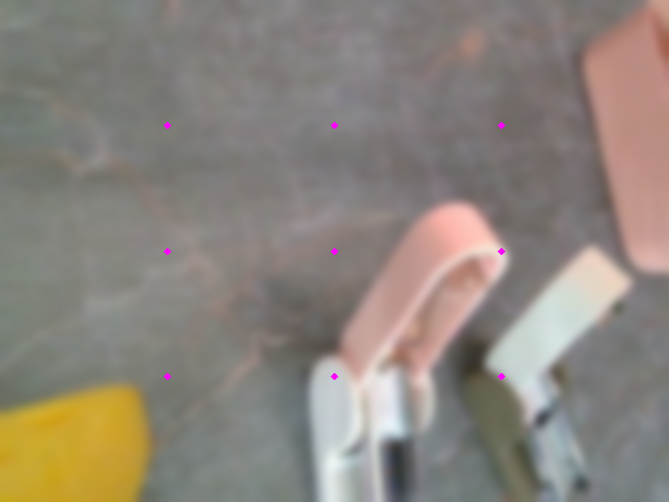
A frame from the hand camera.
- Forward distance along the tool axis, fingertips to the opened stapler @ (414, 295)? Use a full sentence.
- Moving straight along its axis, the tool tip reaches the level of the opened stapler @ (414, 295) after 5 cm.
